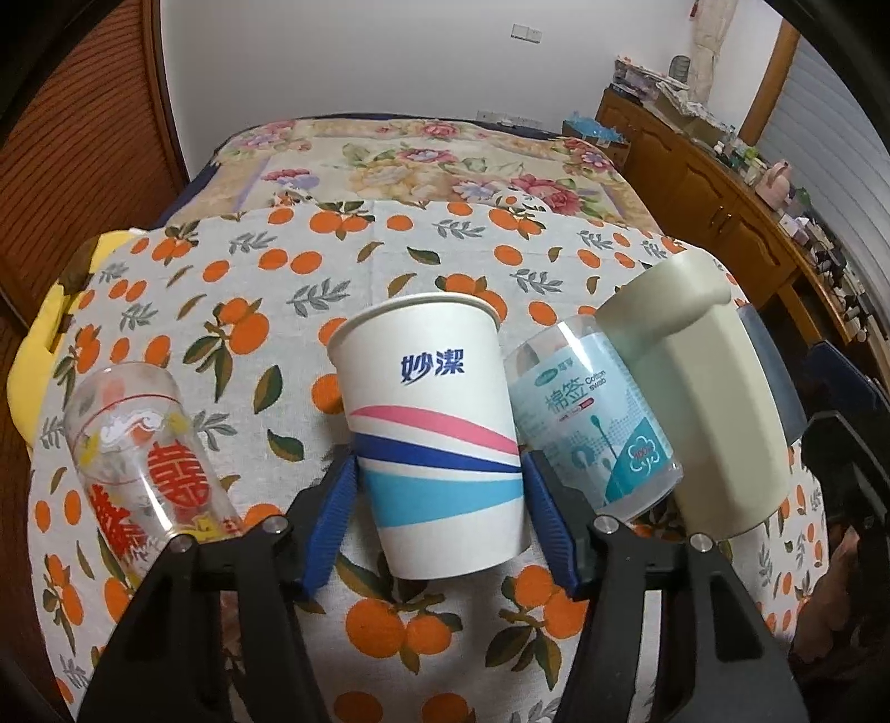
Side to side, the width of the white paper cup is about 5.2 cm.
A straight line from the cotton-swab tub at (595, 423) to the white paper cup at (434, 434) would be 5.8 cm long.
The distance from the camera to the cream mug is 11.4 cm.
